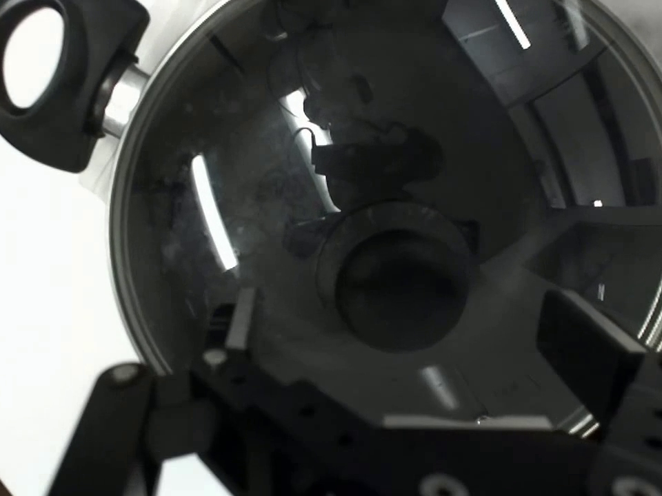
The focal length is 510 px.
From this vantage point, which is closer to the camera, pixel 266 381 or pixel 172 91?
pixel 266 381

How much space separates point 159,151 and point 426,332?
0.446 feet

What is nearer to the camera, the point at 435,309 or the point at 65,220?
the point at 435,309

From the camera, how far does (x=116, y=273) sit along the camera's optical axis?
0.229m

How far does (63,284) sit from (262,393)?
30.0 cm

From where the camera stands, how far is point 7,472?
1.253 feet

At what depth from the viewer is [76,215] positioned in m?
0.331

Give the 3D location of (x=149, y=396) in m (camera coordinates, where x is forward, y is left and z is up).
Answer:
(0.099, 0.036, -0.030)

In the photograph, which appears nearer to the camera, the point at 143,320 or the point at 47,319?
the point at 143,320

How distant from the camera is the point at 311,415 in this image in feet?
0.293

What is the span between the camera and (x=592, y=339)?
0.138 meters

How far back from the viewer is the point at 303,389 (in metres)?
0.096

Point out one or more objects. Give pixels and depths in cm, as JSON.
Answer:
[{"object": "knob", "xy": [403, 289], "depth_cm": 17.3}]

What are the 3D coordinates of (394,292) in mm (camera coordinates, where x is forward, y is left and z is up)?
(173, -21, -15)

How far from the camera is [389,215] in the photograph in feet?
0.598

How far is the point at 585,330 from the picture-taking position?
5.54 inches

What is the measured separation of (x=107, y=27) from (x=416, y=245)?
15.5 cm

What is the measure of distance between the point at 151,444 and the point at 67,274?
0.944ft
